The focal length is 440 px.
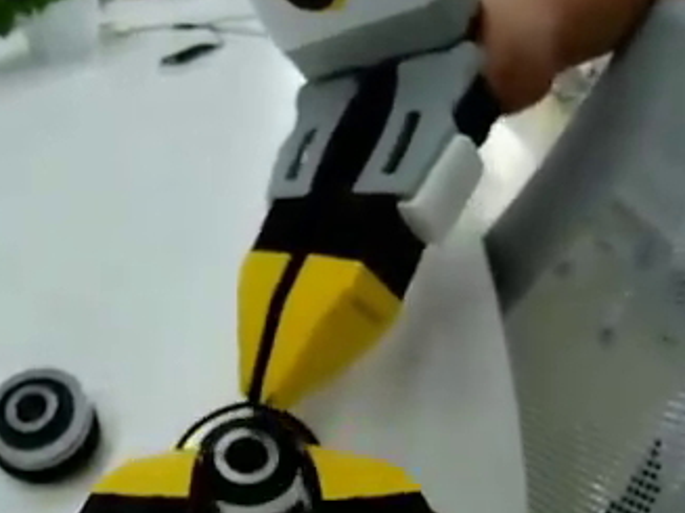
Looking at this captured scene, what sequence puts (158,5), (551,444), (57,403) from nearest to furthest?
(57,403)
(551,444)
(158,5)

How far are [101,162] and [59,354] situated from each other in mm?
189

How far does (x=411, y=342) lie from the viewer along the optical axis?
19.4 centimetres

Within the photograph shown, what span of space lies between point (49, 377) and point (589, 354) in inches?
60.82

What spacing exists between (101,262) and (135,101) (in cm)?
27.1

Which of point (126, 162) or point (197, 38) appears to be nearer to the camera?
point (126, 162)

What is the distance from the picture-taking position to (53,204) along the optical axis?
244mm

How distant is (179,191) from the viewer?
0.879 feet

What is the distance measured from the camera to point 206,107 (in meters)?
0.39

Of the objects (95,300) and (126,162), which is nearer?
(95,300)

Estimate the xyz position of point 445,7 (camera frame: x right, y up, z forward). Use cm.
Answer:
(3.7, 7.9, 12.6)

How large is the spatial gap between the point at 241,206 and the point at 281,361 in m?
0.16

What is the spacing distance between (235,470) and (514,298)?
19.8 centimetres

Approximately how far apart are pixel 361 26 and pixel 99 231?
0.18 metres

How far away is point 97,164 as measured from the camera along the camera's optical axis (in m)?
0.29

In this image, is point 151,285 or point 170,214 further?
point 170,214

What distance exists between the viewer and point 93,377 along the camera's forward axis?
0.501 ft

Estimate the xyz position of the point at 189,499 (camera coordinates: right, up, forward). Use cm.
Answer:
(-2.9, -5.1, 7.8)

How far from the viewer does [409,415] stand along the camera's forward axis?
16.4cm

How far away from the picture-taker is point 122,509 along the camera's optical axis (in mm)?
68

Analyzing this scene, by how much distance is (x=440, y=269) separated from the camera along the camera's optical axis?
0.24m

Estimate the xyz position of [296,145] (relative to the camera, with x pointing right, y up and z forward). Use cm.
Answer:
(-1.7, 4.3, 16.9)

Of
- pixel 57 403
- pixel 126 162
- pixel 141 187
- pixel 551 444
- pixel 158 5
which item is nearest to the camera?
pixel 57 403
